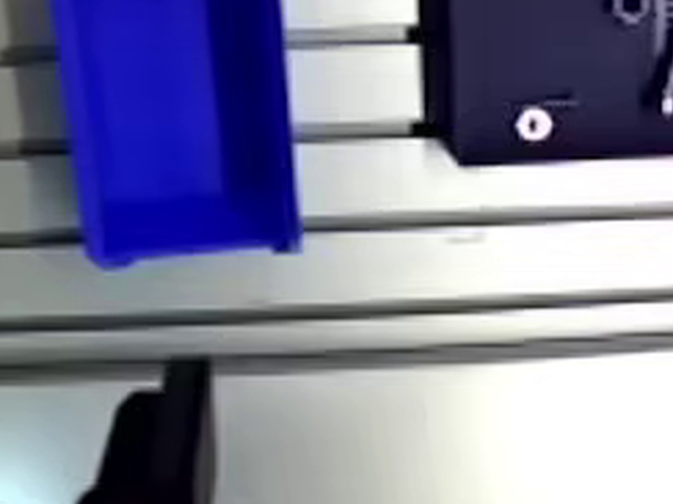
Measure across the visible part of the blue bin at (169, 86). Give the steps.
Actual size ~ 10.2 cm
Opposite edges: (65, 100), (288, 80)
Size in pixels = sqrt((288 - 65)**2 + (100 - 80)**2) = 224 px
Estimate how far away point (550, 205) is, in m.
0.568
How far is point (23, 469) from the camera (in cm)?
59.5
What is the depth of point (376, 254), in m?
0.573
